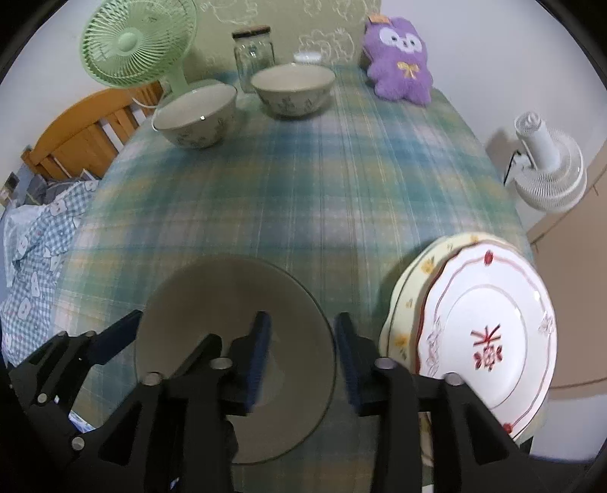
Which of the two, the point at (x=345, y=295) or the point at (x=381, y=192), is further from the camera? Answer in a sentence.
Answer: The point at (x=381, y=192) is further away.
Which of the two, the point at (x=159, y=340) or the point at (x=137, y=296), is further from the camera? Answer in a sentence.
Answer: The point at (x=137, y=296) is further away.
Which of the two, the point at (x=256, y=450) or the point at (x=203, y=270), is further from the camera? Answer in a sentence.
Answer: The point at (x=203, y=270) is further away.
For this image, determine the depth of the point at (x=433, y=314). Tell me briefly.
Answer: Around 140 millimeters.
